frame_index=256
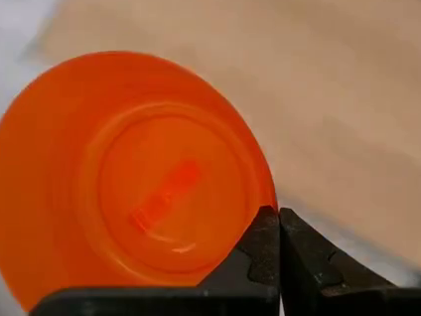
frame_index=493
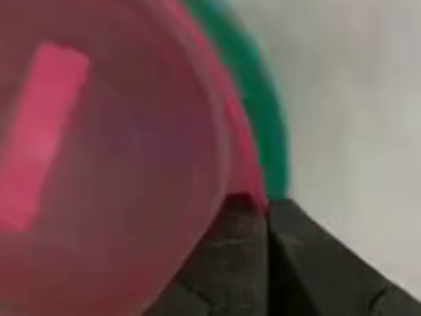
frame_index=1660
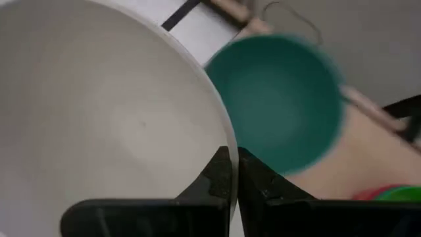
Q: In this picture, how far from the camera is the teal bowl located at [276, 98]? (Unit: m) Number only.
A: 0.283
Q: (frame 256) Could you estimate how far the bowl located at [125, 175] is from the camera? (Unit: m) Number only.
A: 0.158
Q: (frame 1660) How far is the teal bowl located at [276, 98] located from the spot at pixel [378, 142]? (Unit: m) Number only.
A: 0.156
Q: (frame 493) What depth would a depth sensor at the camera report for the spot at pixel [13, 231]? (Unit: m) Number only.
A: 0.144
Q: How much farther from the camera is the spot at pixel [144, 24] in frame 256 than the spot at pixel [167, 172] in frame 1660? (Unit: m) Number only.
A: 0.148
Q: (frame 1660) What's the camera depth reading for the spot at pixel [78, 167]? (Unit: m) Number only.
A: 0.148
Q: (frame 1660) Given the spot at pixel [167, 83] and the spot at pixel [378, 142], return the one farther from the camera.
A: spot at pixel [378, 142]
